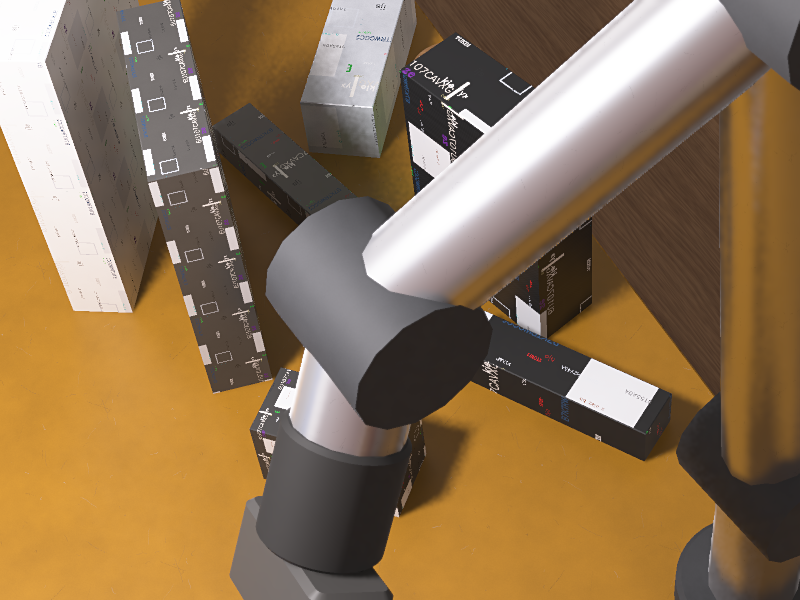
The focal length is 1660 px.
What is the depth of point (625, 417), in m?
1.321
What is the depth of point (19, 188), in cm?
159.2
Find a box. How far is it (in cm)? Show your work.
Pixel: (574, 389)
Edge pixels: (554, 419), (582, 354)
Size in the image = √((582 − 554)² + (419 − 354)²) = 71 px
True size ≈ 5.9 cm
Distance from the camera = focal length × true size ÷ size in the image = 1660 × 5.9 ÷ 71 = 137.9 cm
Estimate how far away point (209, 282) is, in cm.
131.0
